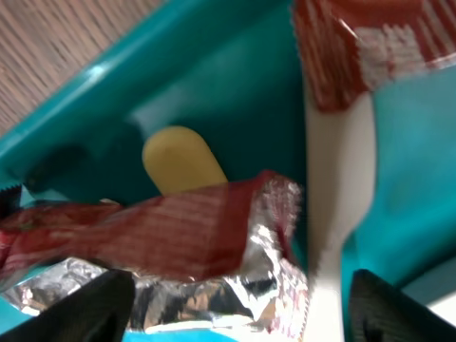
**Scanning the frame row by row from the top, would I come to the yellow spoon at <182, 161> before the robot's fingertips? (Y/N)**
Y.

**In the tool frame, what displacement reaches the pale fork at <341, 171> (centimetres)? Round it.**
3 to the right; 3 up; 2 forward

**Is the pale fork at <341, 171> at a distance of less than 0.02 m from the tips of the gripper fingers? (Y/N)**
N.

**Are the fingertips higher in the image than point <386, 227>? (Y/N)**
N.

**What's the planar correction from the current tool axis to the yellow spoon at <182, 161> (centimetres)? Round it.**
2 to the left; 3 up

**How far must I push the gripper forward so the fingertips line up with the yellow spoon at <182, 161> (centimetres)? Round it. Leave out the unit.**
2

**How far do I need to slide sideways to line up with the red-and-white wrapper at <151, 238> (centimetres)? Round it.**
3 to the left

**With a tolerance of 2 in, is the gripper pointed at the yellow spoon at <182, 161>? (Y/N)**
Y.

